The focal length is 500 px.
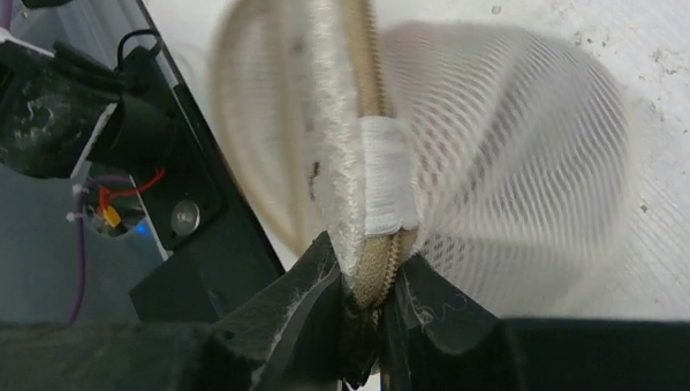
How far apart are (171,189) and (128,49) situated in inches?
6.81

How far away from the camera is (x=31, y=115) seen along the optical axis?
0.330 metres

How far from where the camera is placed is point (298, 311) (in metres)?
0.084

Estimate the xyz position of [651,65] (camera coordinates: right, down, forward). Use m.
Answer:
(0.190, -0.080, 0.295)

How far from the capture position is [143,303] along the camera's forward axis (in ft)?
1.435

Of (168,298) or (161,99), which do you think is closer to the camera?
(168,298)

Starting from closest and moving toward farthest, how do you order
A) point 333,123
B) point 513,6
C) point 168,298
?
point 333,123 < point 513,6 < point 168,298

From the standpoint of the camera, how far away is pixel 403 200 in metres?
0.098

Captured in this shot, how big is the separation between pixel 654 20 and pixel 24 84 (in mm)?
405

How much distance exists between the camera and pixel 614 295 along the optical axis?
0.938ft

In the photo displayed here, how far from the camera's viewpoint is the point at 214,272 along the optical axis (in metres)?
0.412

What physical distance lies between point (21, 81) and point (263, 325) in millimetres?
334

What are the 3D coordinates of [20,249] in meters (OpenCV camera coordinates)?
(-0.336, 0.056, 0.534)

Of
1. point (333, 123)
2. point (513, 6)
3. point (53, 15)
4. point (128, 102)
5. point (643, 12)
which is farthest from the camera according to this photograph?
point (53, 15)

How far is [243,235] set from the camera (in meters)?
0.407

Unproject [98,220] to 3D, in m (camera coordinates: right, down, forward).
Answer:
(-0.223, 0.023, 0.465)

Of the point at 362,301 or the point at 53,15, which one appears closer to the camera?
the point at 362,301

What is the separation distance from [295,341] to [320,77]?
0.173ft

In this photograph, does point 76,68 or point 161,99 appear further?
point 161,99

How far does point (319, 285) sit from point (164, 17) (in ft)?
1.544

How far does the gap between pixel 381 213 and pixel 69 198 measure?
499mm

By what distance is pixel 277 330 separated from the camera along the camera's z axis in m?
0.076

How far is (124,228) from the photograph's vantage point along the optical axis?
461mm
